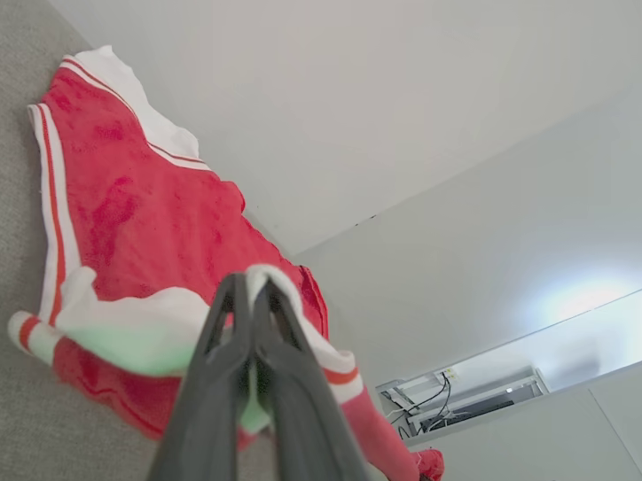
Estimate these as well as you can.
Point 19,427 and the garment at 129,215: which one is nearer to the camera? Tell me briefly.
Point 19,427 is the nearer one.
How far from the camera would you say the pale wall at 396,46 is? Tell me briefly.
629 millimeters.
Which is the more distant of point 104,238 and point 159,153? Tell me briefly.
It would be point 159,153.
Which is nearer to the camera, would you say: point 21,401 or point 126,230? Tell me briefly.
Closer: point 21,401
